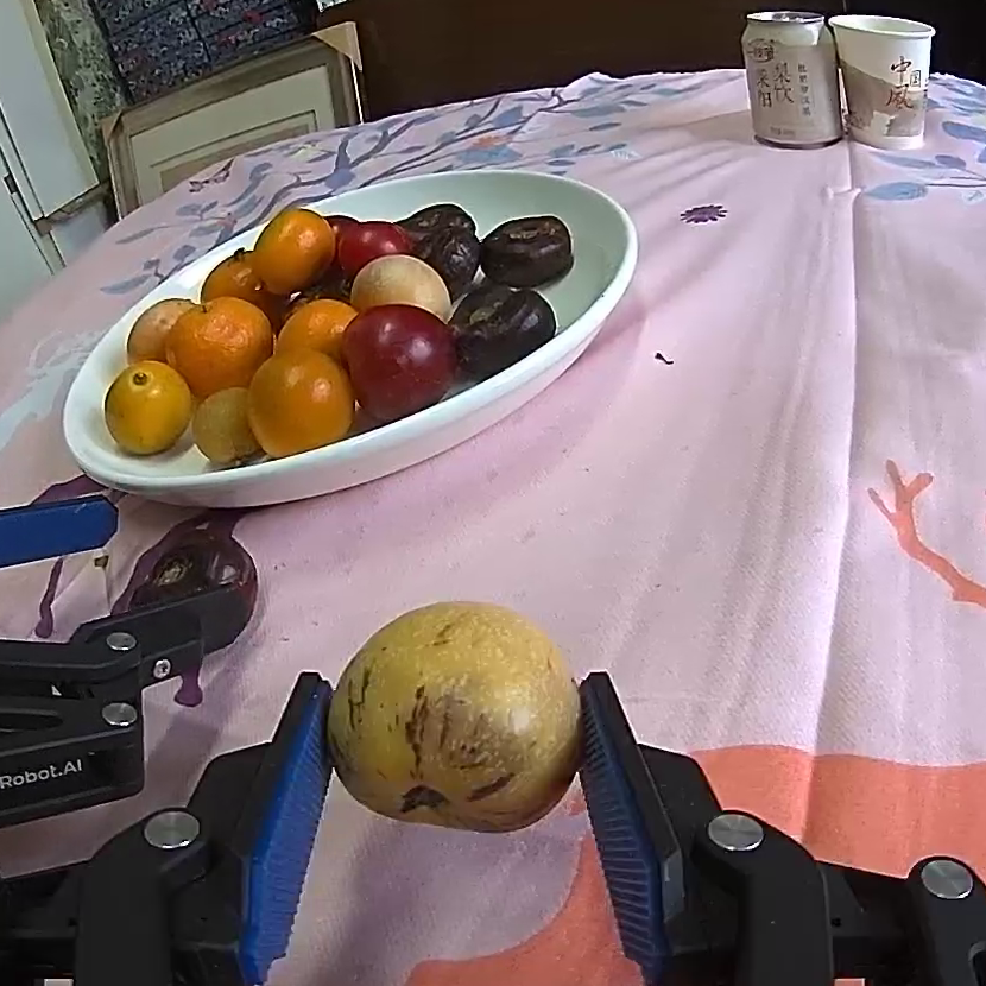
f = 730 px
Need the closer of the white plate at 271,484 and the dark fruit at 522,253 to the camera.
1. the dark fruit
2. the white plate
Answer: 2.
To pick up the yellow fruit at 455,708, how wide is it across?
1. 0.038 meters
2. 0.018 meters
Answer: 1.
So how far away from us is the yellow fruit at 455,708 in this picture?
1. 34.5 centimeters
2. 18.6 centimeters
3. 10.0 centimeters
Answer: 3.
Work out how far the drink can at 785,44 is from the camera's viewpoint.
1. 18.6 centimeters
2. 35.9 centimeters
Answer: 2.
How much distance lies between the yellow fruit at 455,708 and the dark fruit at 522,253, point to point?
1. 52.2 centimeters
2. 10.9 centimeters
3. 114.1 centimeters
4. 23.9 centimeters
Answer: 4.
